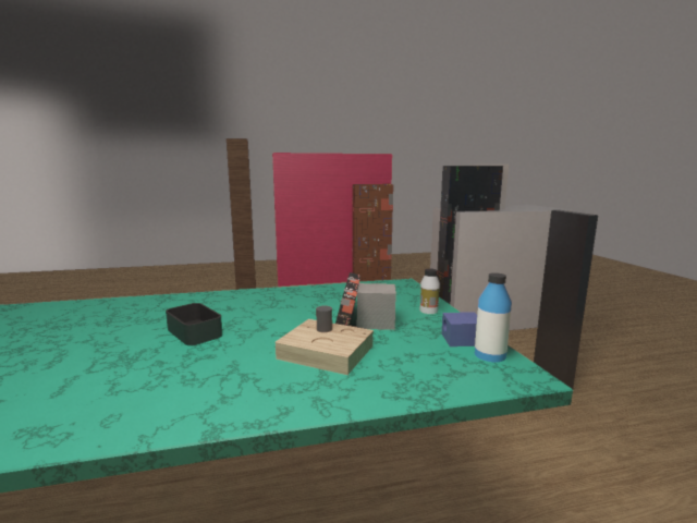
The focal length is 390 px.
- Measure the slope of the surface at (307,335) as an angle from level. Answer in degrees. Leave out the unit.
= 1
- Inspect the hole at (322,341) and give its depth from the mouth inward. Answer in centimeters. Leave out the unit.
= 0.4
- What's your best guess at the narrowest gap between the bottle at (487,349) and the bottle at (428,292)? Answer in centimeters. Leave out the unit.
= 19.9
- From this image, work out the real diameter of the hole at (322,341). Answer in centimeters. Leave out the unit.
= 4.0
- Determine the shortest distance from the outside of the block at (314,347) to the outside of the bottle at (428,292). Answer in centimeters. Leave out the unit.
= 23.0
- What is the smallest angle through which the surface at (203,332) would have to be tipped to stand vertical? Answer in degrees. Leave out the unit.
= 0
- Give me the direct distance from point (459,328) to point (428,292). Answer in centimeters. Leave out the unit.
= 18.6
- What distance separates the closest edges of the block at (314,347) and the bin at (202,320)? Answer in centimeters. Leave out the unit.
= 15.9
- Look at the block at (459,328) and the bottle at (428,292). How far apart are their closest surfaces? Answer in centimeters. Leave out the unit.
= 12.0
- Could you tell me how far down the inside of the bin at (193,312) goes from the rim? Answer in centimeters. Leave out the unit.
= 4.0
